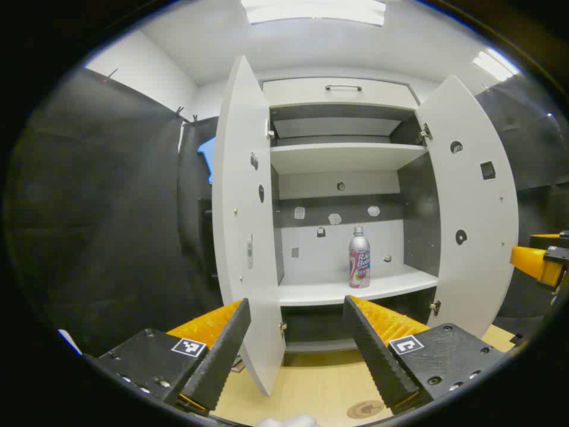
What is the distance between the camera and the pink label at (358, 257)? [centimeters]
46.7 cm from the camera.
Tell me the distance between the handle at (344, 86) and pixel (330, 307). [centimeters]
87.9 cm
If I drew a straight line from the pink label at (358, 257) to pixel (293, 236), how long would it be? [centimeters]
It comes to 27.6 cm.
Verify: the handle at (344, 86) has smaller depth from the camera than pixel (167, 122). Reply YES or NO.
YES
